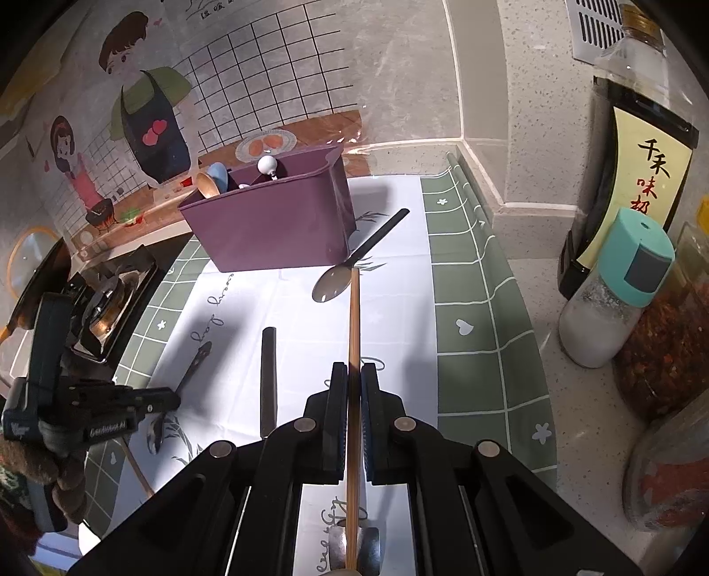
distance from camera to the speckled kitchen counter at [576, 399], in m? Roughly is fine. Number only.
0.14
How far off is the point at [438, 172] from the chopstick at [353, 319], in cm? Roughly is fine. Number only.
33
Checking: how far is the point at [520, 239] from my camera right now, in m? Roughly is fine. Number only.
0.22
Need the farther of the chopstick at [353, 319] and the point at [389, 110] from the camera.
point at [389, 110]
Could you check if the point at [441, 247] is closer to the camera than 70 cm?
Yes
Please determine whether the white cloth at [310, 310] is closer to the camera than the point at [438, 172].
Yes
